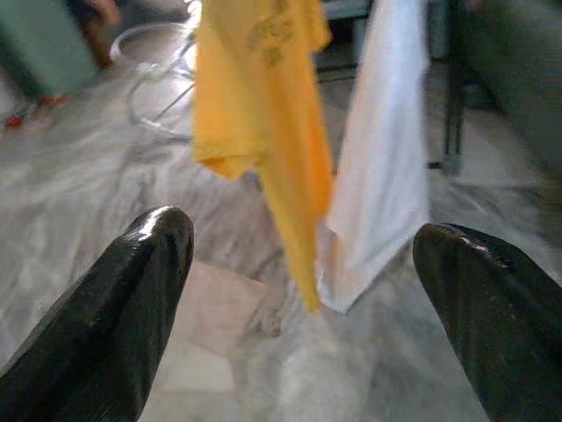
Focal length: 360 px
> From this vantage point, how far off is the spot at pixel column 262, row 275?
Roughly 95.7 centimeters.
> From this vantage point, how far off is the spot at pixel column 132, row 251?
Roughly 7.2 centimeters.
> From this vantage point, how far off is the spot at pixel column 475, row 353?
Roughly 7.7 centimeters.
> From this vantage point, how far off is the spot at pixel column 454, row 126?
Roughly 102.1 centimeters.
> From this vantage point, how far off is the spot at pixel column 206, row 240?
Roughly 107.9 centimeters.
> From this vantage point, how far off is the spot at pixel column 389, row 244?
Roughly 53.4 centimeters.
